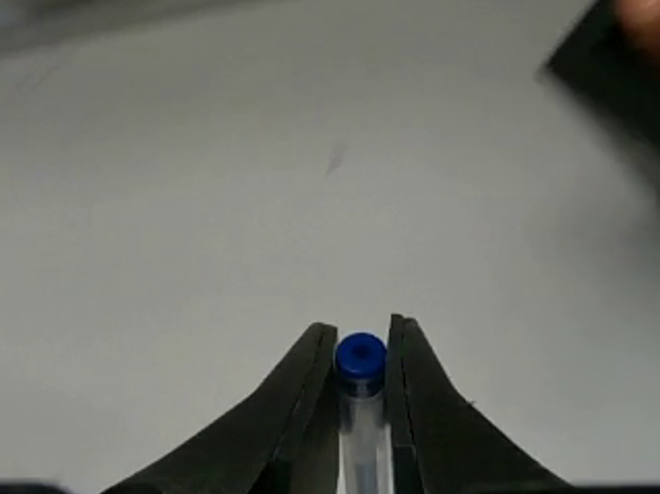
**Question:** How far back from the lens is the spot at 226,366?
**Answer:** Looks like 0.483 metres.

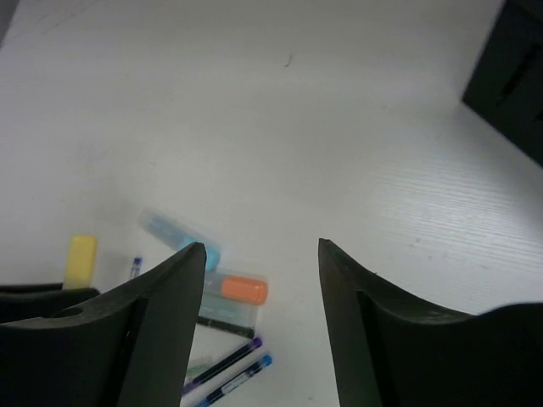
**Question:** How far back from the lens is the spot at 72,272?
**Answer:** Looks like 0.313 metres.

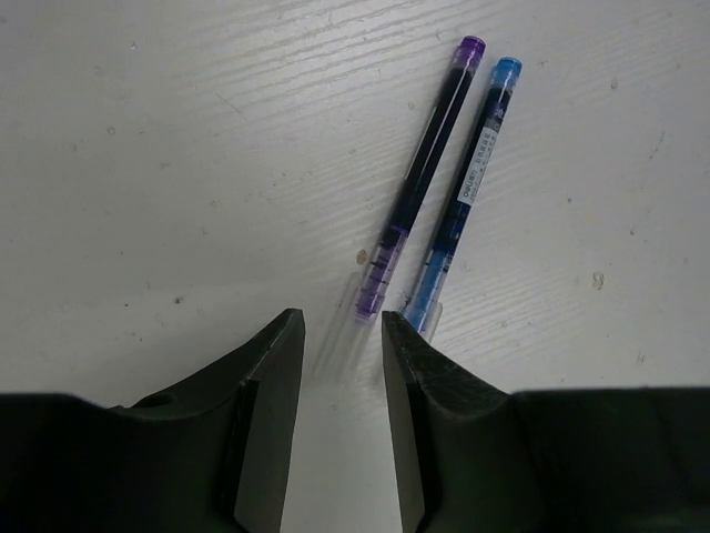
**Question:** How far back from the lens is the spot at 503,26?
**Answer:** Looks like 0.167 metres.

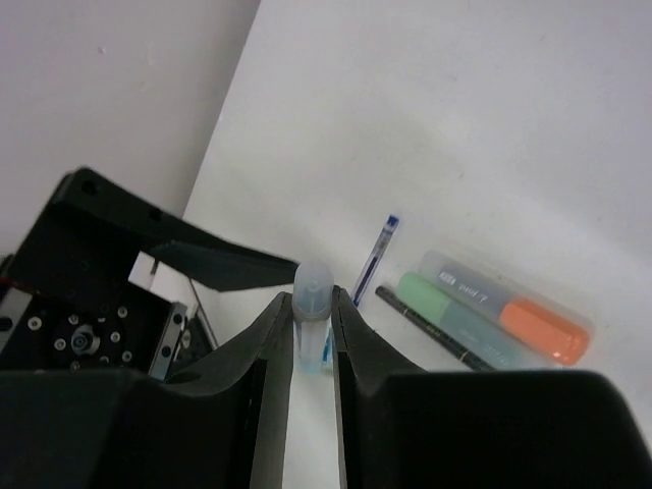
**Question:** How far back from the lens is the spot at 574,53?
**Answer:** Looks like 0.243 metres.

